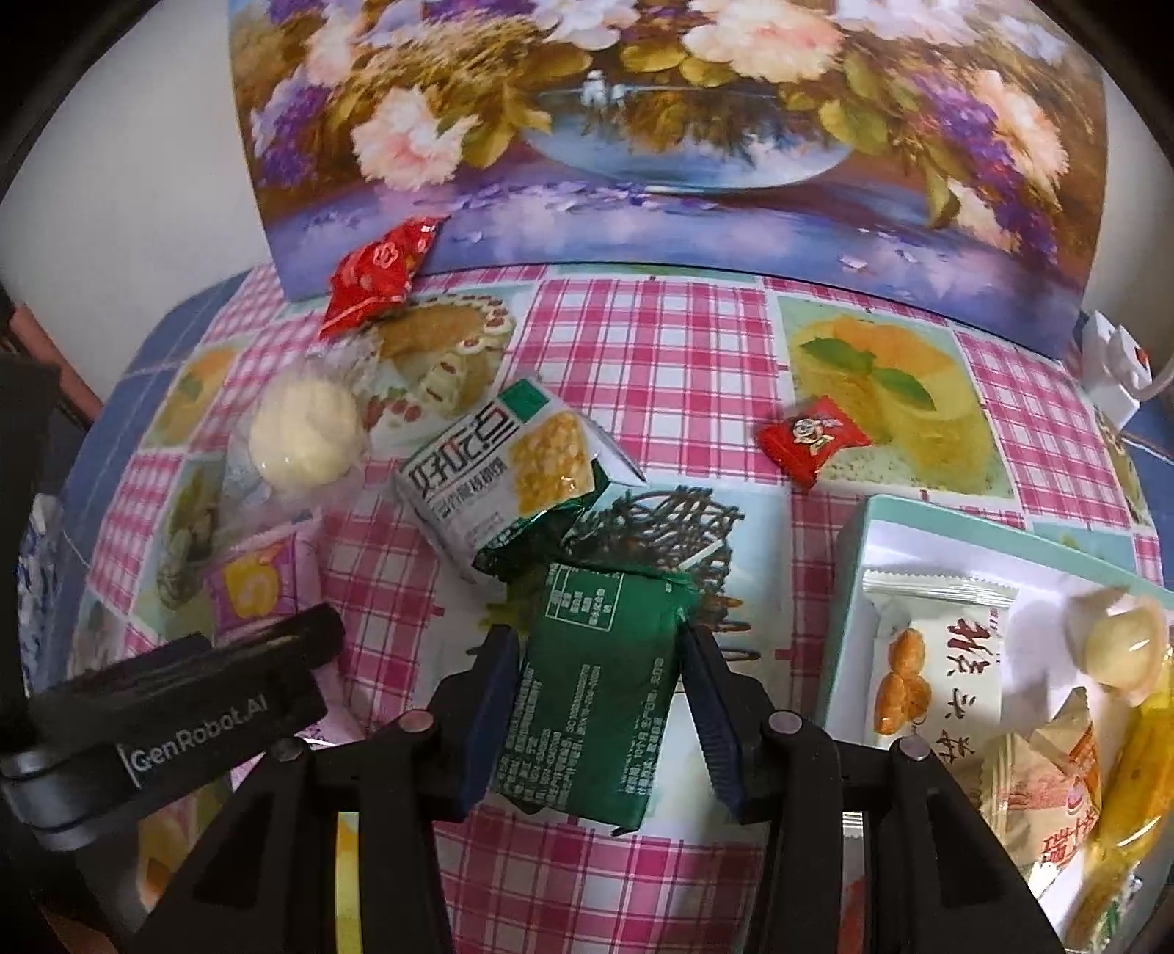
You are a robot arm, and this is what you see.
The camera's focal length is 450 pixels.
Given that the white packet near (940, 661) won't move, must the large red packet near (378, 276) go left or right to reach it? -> right
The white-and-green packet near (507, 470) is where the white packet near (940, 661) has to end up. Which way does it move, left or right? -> left
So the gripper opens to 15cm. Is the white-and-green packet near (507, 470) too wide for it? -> No
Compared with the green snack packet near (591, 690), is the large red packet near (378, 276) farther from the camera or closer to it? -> farther
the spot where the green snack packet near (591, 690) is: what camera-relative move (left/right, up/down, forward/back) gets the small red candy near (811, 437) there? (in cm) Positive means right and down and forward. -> -8.1, 6.9, -5.2
